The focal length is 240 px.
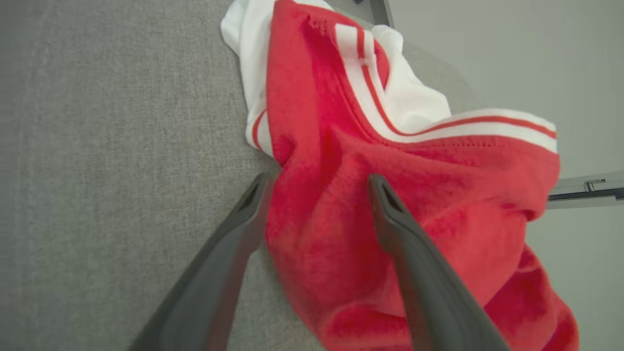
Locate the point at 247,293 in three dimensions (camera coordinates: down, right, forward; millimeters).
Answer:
(50, -26, 93)

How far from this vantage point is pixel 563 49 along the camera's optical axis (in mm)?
446

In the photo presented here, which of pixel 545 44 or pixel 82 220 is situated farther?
pixel 545 44

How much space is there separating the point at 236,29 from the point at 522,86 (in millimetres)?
646

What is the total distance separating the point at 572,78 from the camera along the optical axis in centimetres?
44.3

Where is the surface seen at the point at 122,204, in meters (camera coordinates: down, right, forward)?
(0.014, -0.071, 0.087)

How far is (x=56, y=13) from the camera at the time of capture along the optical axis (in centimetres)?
9.5

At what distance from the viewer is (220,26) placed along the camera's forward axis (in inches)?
4.58

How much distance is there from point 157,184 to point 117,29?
0.235 feet

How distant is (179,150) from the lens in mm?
97

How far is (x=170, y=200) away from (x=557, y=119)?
689mm

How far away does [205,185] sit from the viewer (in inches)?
3.83

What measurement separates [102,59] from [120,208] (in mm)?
63

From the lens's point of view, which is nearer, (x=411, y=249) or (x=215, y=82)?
(x=411, y=249)

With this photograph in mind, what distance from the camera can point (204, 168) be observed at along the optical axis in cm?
9.9

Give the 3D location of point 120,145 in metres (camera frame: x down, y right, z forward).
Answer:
(-0.009, -0.075, 0.091)

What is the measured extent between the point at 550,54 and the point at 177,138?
692mm

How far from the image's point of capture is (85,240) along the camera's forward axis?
0.08 m

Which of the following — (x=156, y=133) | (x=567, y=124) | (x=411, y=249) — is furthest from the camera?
(x=567, y=124)

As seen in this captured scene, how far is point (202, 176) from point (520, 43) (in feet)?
2.29

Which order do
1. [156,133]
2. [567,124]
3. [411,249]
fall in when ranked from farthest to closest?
[567,124]
[156,133]
[411,249]

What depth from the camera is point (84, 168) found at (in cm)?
8.6

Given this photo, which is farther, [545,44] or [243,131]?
[545,44]
